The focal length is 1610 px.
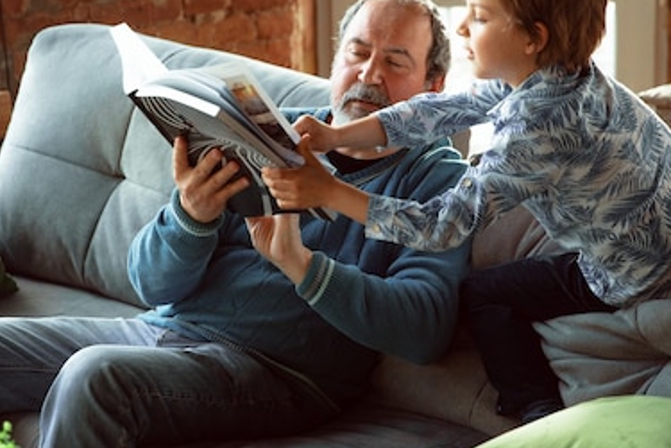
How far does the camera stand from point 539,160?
2180 mm

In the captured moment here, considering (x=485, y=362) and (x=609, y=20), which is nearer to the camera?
(x=485, y=362)

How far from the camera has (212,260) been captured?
103 inches

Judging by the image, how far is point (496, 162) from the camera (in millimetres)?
2196

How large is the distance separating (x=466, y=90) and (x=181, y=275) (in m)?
0.54

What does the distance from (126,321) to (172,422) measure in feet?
1.22

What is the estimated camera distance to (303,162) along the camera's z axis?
2247 mm

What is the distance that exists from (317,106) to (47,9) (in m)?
1.32

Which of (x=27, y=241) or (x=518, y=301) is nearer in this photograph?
(x=518, y=301)

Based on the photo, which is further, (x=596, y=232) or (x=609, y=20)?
(x=609, y=20)

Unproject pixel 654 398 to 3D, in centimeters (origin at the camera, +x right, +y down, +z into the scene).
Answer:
(42, 23, 214)

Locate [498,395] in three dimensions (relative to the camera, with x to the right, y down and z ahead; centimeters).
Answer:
(25, 26, 247)

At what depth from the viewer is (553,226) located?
2.29m

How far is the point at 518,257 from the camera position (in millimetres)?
2526

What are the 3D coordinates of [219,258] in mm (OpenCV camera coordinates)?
(-190, 57, 2625)

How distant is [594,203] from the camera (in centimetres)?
222

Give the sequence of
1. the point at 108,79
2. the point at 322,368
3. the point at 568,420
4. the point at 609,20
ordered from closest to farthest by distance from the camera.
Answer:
1. the point at 568,420
2. the point at 322,368
3. the point at 108,79
4. the point at 609,20

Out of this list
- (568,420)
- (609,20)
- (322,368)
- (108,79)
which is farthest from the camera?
(609,20)

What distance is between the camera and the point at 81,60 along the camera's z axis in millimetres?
3285

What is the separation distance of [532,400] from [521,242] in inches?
10.7

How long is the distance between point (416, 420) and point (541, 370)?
0.83 feet

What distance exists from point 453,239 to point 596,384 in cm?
32

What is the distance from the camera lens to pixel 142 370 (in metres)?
2.43
